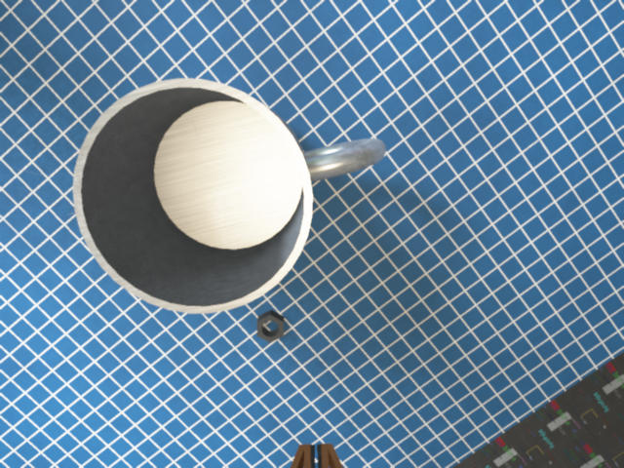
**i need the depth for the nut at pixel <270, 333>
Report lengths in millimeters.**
279 millimeters.

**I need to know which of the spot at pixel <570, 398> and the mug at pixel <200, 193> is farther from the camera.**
The spot at pixel <570, 398>.

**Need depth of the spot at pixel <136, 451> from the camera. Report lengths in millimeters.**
300 millimeters.

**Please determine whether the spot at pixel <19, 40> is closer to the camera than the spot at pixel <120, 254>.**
Nope.

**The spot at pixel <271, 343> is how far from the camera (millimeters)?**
285 millimeters.

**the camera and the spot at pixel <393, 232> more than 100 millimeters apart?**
Yep.

